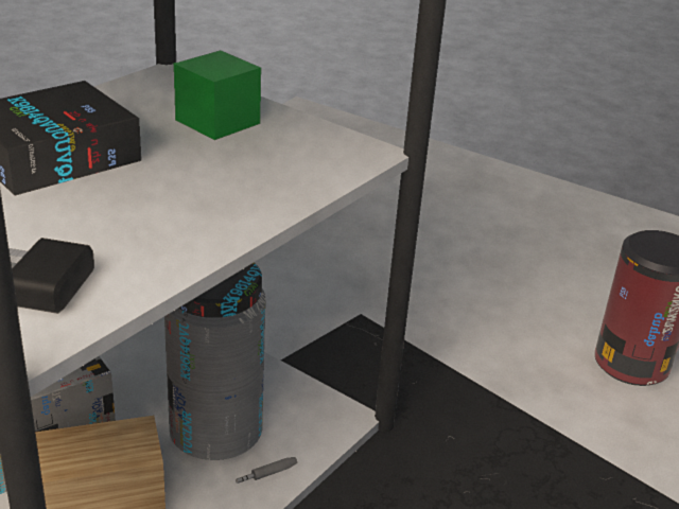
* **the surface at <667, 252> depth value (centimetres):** 77.4
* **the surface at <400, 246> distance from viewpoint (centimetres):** 66.0
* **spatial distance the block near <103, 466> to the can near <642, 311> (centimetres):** 44.1
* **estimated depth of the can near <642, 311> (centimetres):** 77.9
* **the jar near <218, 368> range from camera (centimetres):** 64.7
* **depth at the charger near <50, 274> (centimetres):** 45.4
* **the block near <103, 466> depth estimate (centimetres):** 62.0
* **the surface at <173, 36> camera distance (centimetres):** 72.6
